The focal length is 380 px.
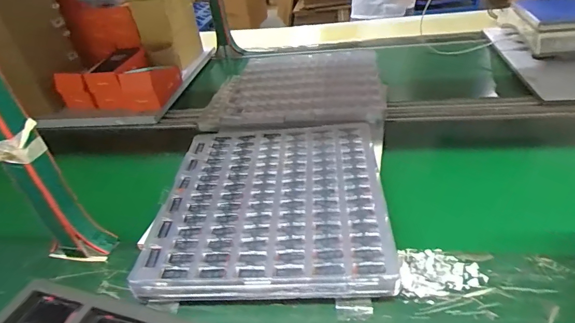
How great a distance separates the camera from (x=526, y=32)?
3.640 feet

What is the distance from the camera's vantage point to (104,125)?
1.212 m

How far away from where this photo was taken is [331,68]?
1.101m

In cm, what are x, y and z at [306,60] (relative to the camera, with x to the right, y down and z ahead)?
(5.9, -31.6, 119.4)

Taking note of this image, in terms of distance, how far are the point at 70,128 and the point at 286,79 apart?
684 mm

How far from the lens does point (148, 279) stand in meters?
0.563

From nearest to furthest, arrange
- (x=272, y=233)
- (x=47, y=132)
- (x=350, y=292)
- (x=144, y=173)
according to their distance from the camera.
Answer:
(x=350, y=292)
(x=272, y=233)
(x=47, y=132)
(x=144, y=173)

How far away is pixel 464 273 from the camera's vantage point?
1.853 ft

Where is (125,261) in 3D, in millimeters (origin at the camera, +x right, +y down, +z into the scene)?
(-294, 182, 690)

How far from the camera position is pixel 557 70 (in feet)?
3.385

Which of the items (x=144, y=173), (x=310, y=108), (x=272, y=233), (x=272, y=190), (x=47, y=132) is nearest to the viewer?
(x=272, y=233)

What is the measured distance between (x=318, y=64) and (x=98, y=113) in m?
0.681

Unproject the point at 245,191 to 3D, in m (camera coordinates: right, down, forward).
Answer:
(-0.078, 0.055, 0.707)

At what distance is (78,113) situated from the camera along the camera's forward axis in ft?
3.810

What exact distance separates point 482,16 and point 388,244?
49.65 inches

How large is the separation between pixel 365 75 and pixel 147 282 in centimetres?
73.9

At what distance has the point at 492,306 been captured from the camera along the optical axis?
0.519 metres

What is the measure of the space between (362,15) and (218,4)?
1.176m

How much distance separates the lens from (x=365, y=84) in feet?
3.181

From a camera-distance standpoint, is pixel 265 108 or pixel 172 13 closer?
pixel 265 108

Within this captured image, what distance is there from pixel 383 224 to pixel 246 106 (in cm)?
52.9

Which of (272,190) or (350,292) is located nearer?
(350,292)

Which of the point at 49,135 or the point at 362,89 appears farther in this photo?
the point at 49,135
